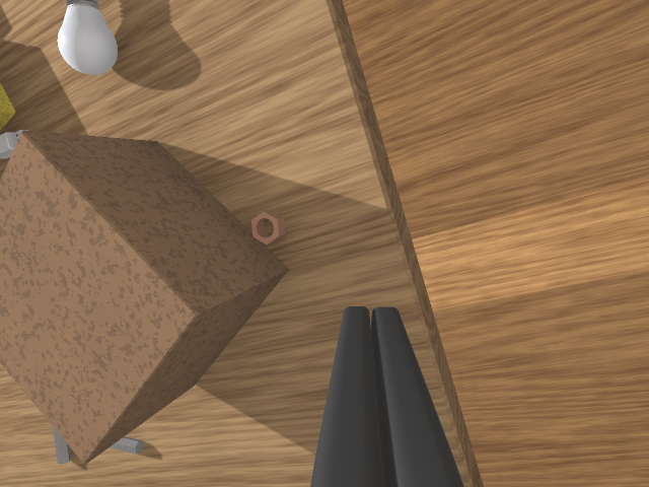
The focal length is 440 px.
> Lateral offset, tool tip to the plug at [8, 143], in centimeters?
left by 22.7 centimeters
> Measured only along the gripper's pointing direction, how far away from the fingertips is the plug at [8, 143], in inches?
7.7 inches
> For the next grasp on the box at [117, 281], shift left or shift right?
left
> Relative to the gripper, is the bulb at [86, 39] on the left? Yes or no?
yes
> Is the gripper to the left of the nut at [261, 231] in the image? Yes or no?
no
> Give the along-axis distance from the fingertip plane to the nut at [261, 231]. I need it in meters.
0.125 meters
